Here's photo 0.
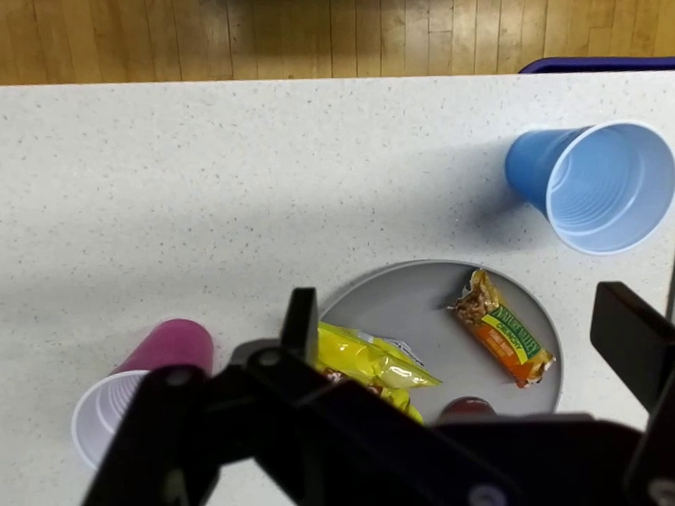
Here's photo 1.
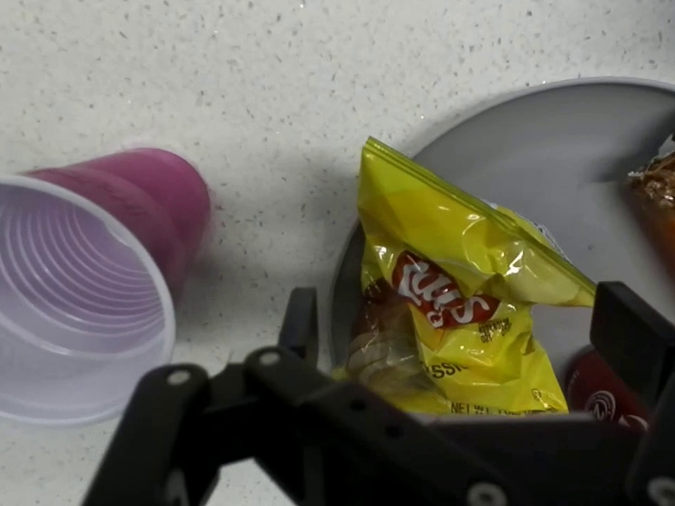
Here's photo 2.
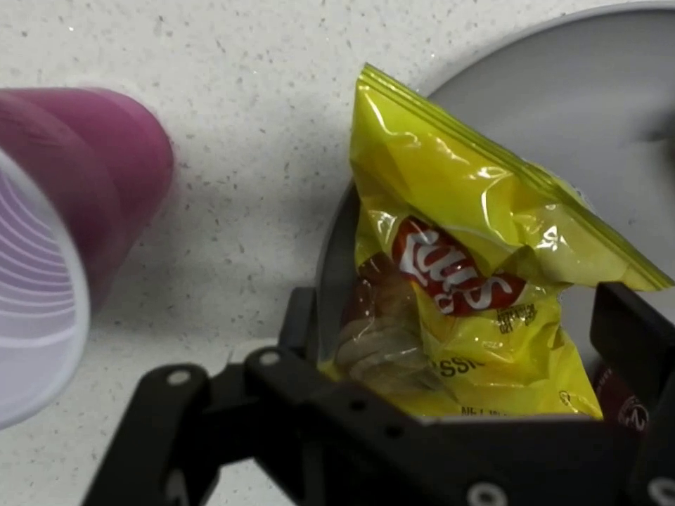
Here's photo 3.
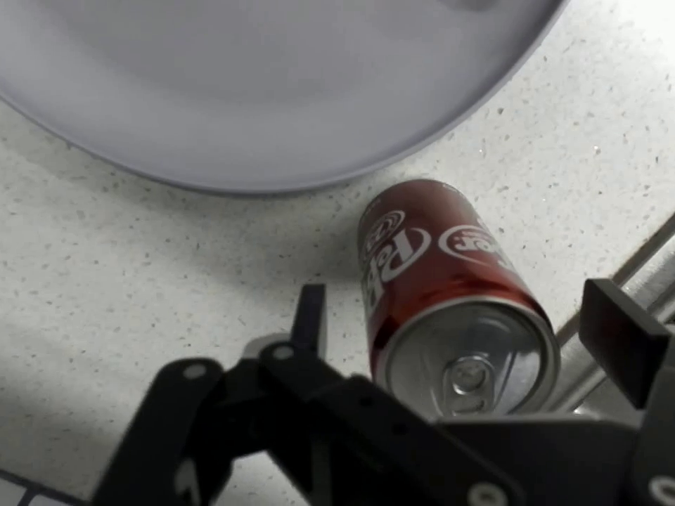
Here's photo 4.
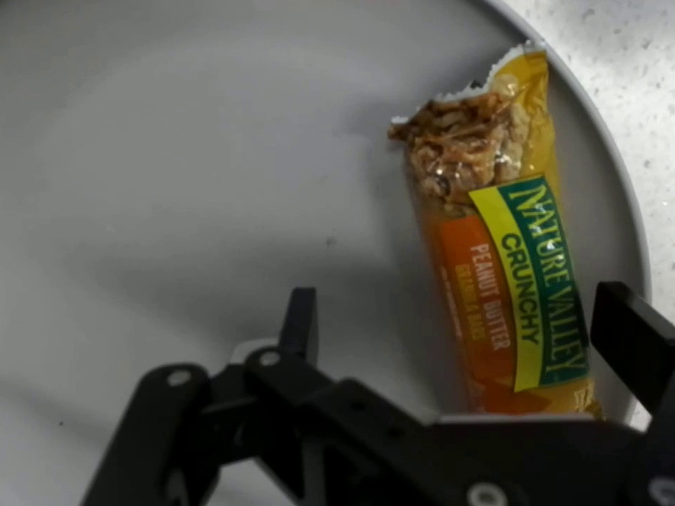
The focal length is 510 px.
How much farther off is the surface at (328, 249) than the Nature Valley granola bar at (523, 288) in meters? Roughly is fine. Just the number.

0.03

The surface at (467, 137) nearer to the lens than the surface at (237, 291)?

Yes

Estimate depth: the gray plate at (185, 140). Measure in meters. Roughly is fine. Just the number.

0.17

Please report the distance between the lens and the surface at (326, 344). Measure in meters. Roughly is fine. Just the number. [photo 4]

0.19

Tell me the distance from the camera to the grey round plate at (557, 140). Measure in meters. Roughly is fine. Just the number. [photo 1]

0.25

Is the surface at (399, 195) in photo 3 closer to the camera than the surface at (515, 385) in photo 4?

No

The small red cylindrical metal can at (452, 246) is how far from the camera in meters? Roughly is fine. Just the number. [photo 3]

0.16

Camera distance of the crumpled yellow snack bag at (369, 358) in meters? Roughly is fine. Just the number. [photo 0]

0.42

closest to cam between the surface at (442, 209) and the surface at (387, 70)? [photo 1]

surface at (442, 209)

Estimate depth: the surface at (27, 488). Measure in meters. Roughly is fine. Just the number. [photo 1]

0.36

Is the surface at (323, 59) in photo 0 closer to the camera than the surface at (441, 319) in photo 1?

No

